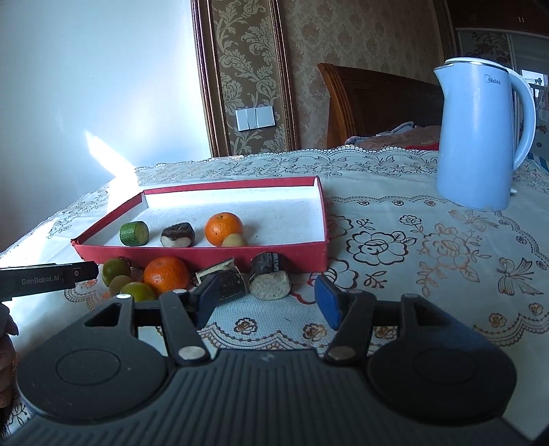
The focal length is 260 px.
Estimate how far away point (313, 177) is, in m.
0.378
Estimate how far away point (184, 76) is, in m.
0.857
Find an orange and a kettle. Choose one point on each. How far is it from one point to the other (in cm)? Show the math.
Orange: at (222, 225), depth ~ 27.3 cm
Kettle: at (479, 158), depth ~ 27.1 cm
Difference in the image plane ~ 37.2 cm
Depth difference = 27.3 - 27.1 = 0.2 cm
Straight-line distance = sqrt(difference in the image plane**2 + depth difference**2) = sqrt(37.2**2 + 0.2**2) = 37.2 cm
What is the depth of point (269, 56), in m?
0.960
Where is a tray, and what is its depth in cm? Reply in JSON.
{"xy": [281, 212], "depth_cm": 35.1}
